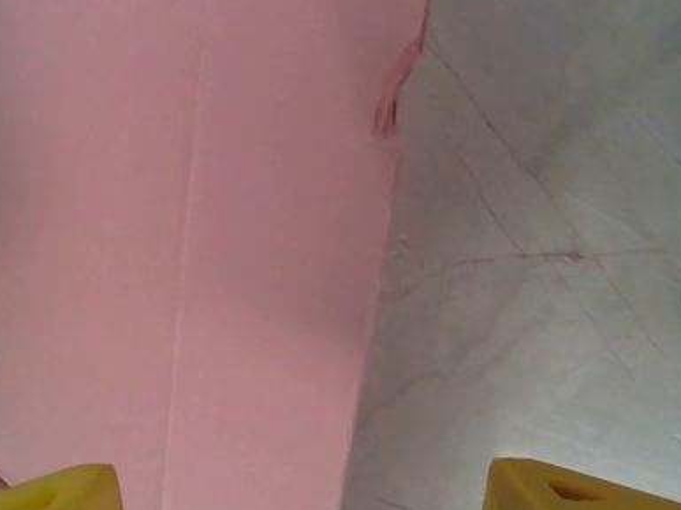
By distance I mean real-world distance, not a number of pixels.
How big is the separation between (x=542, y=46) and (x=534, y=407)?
0.218 ft

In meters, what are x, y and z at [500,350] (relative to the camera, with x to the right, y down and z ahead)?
(0.031, 0.019, 0.137)

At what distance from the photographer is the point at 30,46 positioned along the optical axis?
0.147m

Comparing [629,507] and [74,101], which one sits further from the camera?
[74,101]

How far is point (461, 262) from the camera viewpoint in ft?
0.456

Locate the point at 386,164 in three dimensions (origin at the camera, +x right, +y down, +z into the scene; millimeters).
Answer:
(6, -13, 98)

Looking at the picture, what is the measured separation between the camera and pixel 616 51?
0.115 metres

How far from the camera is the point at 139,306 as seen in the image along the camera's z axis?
0.138m

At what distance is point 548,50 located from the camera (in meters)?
0.122

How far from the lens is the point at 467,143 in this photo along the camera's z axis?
0.134m

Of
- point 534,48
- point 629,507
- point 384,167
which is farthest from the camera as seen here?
point 534,48

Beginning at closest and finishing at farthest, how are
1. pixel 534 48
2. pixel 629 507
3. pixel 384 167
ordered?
pixel 629 507 → pixel 384 167 → pixel 534 48

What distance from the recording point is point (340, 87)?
10.1cm

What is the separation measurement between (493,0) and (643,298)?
0.058 m

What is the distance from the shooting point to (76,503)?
0.077 metres

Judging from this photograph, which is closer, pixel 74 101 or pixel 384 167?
pixel 384 167

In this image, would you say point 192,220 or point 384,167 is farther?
point 192,220

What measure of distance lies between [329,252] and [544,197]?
4.4 cm

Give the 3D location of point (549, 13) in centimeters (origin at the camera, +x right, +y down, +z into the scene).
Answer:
(3.6, -4.2, 12.1)

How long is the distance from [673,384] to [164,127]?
0.324 feet

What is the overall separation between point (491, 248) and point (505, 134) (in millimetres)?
22

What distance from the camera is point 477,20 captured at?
0.128 m

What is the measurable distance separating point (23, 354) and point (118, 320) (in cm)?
4.5
